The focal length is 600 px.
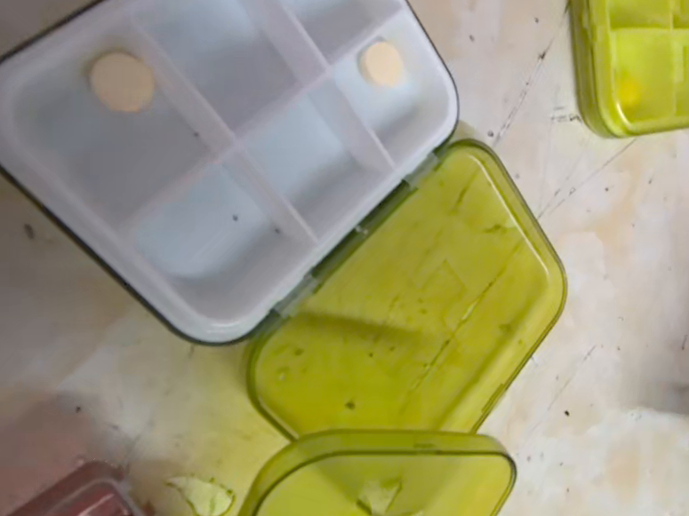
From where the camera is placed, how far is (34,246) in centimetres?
15.3

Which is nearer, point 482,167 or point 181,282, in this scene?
point 181,282

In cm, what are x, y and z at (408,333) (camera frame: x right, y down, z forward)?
(2.1, 2.2, 18.9)

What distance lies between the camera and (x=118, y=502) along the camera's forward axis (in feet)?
0.502

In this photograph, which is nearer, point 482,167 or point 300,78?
point 300,78

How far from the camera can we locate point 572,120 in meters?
0.212

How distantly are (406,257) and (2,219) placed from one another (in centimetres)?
9.4

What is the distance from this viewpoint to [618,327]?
0.751 feet

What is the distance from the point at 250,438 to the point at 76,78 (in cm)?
8.8

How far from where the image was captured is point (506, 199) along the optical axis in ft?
0.653

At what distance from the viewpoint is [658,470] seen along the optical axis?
9.72 inches

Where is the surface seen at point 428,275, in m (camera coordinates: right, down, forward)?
(0.028, 0.005, 0.191)

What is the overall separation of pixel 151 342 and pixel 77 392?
1.7cm

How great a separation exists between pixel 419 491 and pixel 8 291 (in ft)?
0.334

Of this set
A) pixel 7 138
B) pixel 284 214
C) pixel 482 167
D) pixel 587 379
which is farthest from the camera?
pixel 587 379

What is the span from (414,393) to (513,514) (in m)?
0.066

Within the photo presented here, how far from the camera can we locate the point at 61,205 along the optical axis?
0.465ft

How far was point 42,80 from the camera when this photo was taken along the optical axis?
142mm

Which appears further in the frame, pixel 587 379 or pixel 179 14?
pixel 587 379

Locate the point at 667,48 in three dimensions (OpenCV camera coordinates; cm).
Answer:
(11.9, -7.4, 20.2)

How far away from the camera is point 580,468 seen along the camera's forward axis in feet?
0.738

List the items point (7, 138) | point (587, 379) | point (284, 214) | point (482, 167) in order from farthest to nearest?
point (587, 379), point (482, 167), point (284, 214), point (7, 138)

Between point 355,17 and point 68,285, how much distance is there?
0.090m
